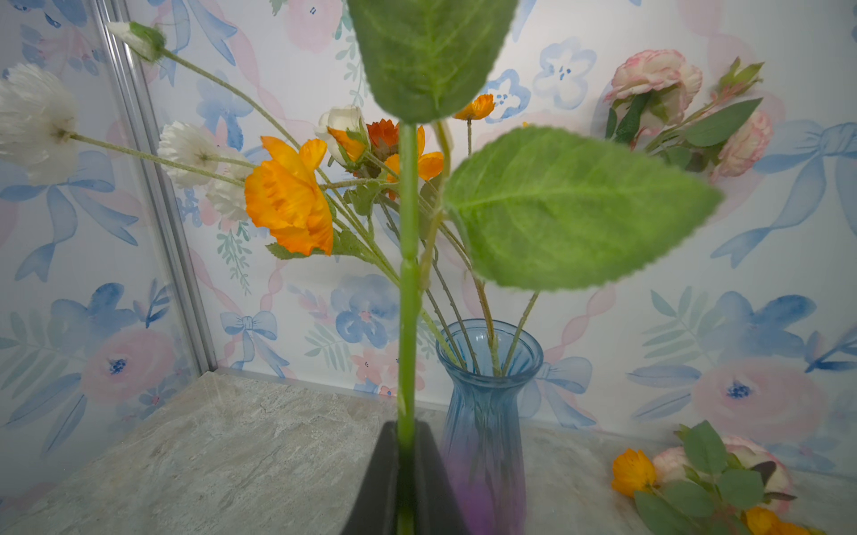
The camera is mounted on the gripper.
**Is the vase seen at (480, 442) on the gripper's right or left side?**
From the hand's current position, the vase seen at (480, 442) is to the right.

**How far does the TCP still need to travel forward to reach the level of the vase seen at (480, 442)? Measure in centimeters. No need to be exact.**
The gripper's remaining advance to be level with the vase seen at (480, 442) is 14 cm.

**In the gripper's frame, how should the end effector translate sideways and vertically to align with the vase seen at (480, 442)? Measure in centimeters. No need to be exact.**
The sideways and vertical offset from the gripper's axis to the vase seen at (480, 442) is 8 cm right and 20 cm down.

